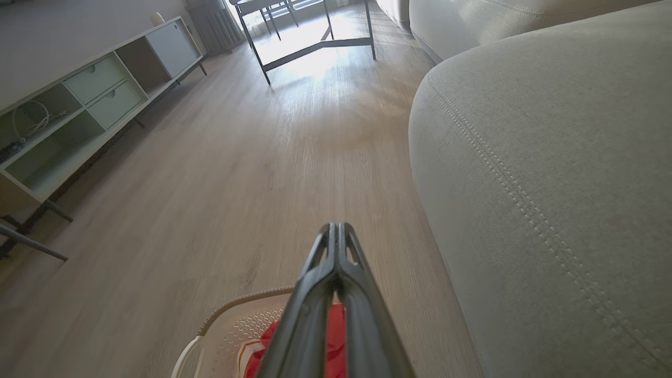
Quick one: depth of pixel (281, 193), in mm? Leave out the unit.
846
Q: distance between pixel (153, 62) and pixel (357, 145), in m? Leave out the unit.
1.783
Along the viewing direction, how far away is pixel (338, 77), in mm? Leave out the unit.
1408
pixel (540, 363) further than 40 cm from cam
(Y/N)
N
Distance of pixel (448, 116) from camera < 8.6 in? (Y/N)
N
